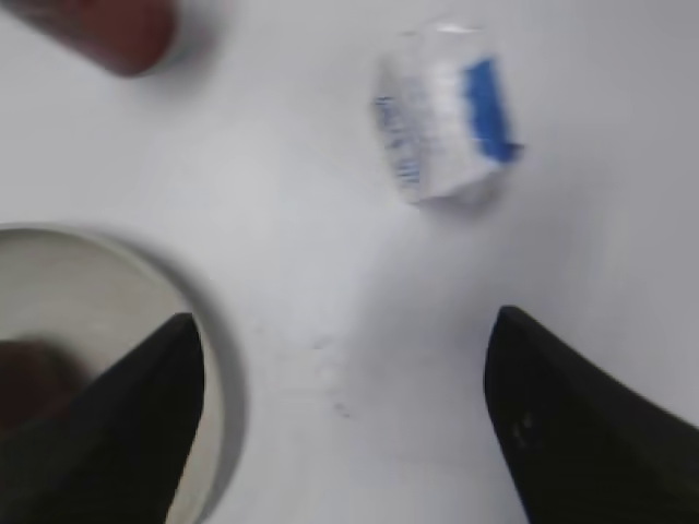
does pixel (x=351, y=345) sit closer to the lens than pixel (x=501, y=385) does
No.
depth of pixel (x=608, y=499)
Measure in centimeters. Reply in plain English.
The camera is 7.4 cm from pixel (x=608, y=499).
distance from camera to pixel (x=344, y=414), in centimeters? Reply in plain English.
It's about 30.6 cm away.
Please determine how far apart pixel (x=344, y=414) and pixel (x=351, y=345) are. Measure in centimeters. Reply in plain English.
Around 4.0 cm, point to point.
